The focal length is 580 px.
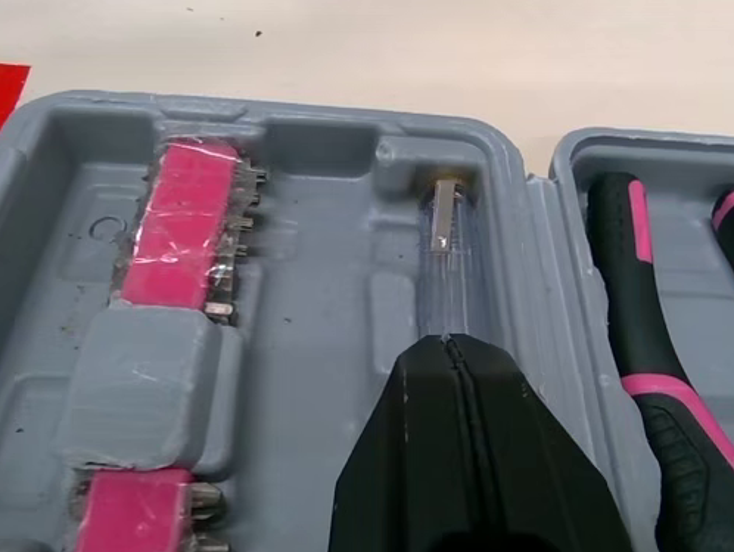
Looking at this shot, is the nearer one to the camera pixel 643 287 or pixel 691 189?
pixel 643 287

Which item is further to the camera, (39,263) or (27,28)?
(27,28)

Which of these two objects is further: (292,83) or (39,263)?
(292,83)

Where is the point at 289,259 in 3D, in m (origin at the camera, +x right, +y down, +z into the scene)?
(-0.018, -0.004, 0.130)

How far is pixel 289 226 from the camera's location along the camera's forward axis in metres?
0.135

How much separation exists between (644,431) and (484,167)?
6.9 cm

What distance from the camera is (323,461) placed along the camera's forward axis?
0.103m

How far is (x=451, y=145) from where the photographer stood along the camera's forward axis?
13.8 cm

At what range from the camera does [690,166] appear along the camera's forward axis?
0.141m

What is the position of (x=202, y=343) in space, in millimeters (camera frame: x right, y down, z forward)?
(-32, 13, 110)

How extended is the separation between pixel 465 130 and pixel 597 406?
0.234ft

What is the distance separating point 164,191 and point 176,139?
0.050 feet

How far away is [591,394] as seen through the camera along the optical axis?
10.6 centimetres

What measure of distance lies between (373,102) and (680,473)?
125mm

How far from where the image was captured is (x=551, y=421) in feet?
0.232

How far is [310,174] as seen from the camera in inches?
5.65

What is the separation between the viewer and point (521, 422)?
68 millimetres

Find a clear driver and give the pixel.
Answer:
[442,266]
